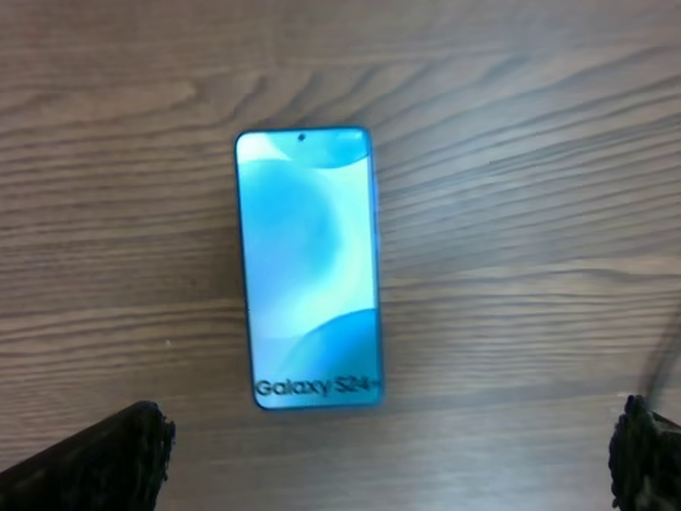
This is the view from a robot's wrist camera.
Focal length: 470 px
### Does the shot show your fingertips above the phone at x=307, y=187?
No.

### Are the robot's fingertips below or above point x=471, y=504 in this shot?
Above.

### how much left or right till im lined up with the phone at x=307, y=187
Left: 1.9 in.

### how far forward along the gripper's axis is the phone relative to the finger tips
Approx. 7.0 in.

